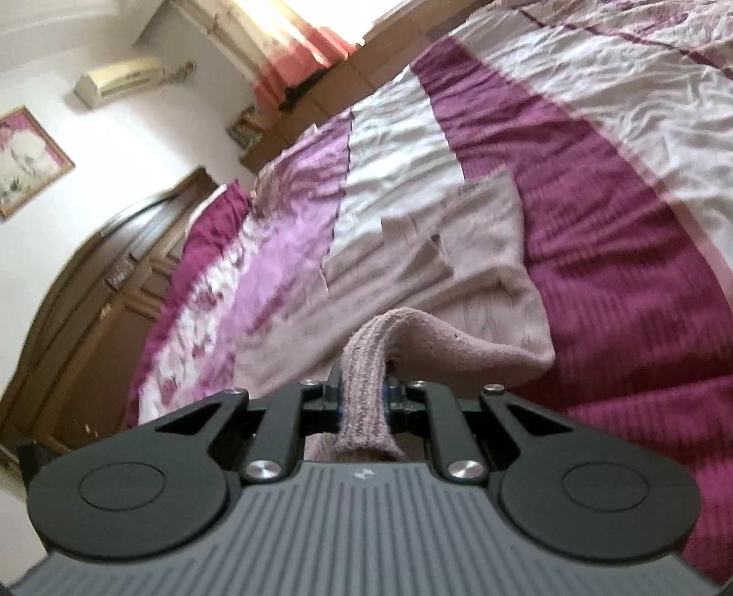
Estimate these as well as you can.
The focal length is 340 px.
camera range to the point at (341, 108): 89.2 inches
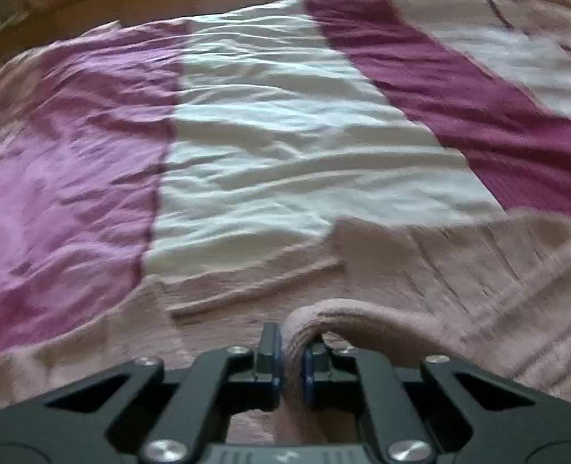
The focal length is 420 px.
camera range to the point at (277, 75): 24.1 inches
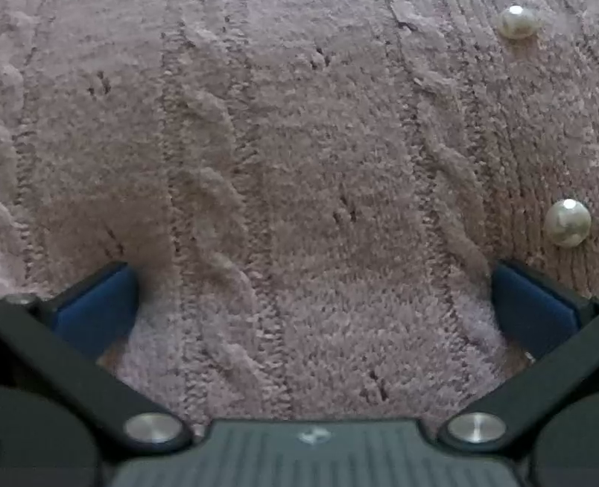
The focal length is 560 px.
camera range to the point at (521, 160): 6.1 inches
